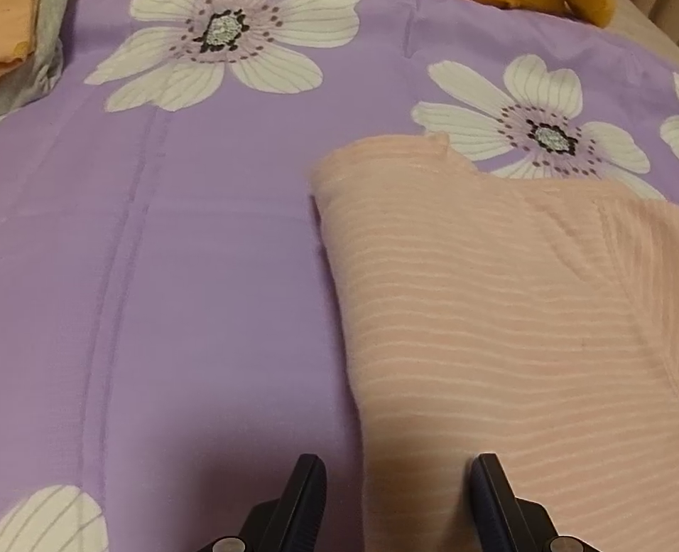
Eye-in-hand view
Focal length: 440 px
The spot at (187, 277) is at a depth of 193 millimetres.
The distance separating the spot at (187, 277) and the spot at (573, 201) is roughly 198 millimetres.
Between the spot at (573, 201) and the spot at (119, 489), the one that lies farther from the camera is the spot at (573, 201).
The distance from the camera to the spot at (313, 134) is 272 millimetres.
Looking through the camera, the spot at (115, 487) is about 131 millimetres away.
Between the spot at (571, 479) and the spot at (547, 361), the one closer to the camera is the spot at (571, 479).
